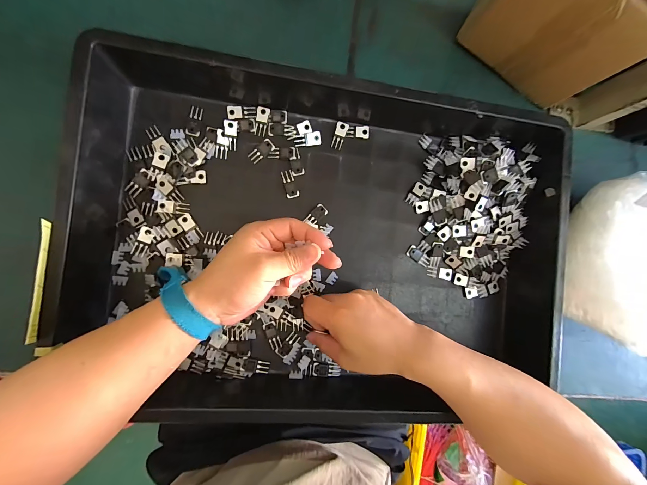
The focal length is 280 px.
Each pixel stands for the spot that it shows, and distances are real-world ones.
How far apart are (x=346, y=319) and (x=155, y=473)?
0.437 meters

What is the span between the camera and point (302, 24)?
371 millimetres

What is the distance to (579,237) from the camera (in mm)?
350

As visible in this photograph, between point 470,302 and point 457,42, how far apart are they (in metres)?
0.373

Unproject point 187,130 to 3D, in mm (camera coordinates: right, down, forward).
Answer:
(-164, -136, 339)

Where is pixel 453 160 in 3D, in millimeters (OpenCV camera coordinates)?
(171, -108, 369)

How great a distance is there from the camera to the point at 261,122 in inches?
13.79

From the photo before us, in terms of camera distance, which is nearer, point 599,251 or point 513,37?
point 599,251

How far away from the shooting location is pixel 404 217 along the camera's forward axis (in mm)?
378

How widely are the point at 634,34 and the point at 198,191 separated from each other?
0.496 m

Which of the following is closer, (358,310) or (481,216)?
(358,310)

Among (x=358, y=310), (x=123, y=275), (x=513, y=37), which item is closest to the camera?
(x=358, y=310)

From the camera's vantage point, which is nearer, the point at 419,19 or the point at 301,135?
the point at 301,135

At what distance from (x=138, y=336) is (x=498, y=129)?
48.0 centimetres

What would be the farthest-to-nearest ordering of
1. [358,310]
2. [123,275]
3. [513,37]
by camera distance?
[513,37] > [123,275] > [358,310]

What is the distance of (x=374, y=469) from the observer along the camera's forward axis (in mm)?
454

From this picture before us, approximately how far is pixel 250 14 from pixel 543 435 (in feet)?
1.836

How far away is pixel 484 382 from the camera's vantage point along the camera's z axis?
264mm

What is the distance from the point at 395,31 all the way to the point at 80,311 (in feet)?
1.739

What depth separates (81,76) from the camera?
0.263 meters

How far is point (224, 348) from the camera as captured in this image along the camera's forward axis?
34.0cm

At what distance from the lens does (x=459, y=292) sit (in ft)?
1.283

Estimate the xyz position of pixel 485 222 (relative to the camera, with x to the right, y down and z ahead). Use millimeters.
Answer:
(214, -26, 368)
